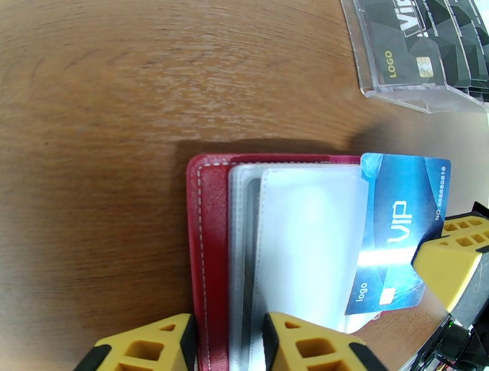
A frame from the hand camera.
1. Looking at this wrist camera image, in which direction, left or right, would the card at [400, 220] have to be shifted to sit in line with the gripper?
left
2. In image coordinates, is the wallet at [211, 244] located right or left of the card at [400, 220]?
left
